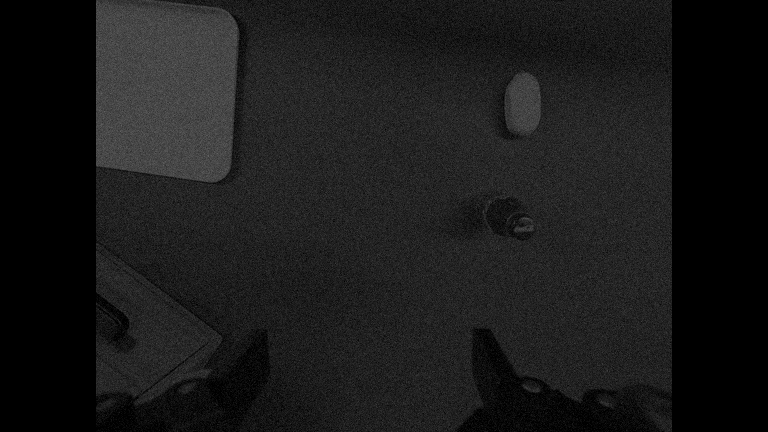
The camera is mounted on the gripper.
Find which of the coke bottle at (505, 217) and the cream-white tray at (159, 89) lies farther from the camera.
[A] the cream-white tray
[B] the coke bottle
[A]
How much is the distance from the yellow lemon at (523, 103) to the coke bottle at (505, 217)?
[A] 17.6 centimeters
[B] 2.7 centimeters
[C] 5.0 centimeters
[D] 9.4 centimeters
[A]
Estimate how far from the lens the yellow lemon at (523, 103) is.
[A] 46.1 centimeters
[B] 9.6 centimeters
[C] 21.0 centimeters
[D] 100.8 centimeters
[A]
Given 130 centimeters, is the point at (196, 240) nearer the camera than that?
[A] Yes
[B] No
[A]
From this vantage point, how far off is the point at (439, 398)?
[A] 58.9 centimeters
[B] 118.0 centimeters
[A]
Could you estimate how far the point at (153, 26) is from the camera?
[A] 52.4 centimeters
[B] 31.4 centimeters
[A]
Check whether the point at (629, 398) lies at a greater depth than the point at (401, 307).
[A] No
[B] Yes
[A]
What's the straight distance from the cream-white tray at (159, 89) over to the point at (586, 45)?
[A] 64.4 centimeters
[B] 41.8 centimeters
[A]
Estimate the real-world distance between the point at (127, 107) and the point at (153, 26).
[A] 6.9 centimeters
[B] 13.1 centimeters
[B]
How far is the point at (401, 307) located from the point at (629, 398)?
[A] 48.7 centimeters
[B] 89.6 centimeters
[A]
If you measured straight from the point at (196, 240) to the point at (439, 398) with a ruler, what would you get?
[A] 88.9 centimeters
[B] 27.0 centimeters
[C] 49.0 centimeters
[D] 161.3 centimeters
[C]
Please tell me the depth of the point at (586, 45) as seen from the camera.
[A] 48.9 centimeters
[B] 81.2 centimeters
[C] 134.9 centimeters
[A]
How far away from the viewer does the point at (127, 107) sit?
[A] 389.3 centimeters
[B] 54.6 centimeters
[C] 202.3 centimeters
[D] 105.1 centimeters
[B]
